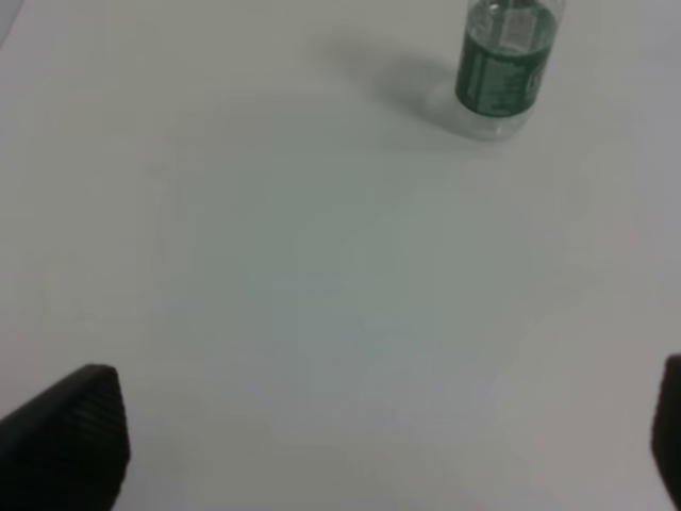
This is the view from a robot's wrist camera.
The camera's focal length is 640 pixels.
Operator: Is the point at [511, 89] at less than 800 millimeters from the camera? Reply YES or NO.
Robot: YES
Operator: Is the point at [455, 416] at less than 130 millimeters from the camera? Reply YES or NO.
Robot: NO
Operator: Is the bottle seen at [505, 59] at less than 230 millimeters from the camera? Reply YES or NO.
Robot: NO
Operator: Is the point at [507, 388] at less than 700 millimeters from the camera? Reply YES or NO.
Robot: YES
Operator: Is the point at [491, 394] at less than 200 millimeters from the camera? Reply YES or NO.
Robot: NO
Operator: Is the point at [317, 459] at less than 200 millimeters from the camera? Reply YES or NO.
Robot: NO
